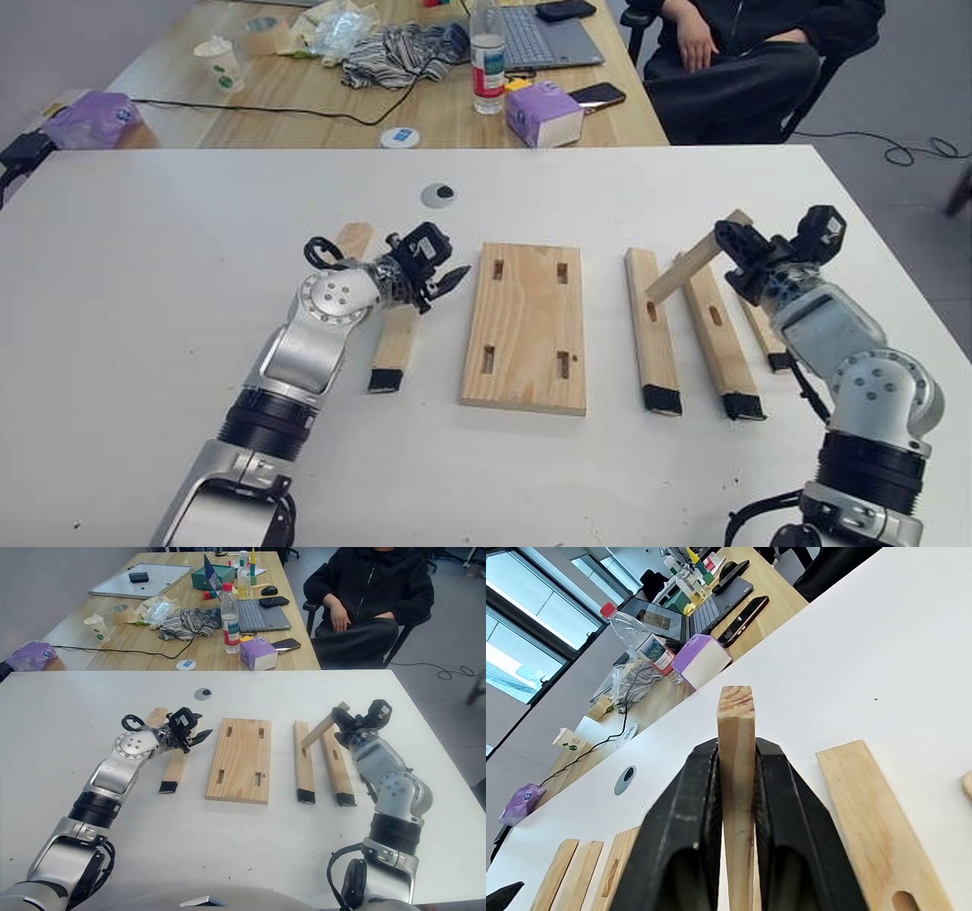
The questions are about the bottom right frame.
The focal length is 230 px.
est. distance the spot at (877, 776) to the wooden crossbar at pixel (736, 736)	0.132 metres.
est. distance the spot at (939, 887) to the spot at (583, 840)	0.492 metres.
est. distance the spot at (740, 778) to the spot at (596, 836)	0.420 metres.
